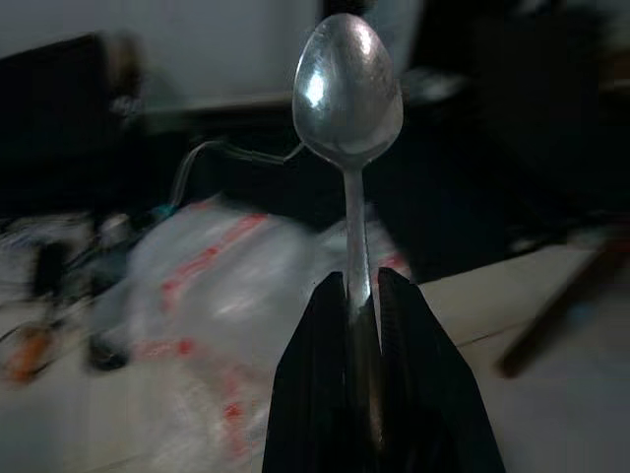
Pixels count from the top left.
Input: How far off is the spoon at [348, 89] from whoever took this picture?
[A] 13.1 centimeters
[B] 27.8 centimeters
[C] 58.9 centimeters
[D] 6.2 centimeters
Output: A
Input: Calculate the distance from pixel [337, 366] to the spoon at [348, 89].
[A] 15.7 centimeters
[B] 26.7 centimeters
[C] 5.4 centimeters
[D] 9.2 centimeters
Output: D
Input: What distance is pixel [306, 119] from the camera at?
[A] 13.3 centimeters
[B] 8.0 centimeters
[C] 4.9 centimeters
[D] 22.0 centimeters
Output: A
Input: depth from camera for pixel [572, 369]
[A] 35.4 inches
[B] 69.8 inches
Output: A
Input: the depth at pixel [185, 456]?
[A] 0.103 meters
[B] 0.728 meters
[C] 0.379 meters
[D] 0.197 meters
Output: B
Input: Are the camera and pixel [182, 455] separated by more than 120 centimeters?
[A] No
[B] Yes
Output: A
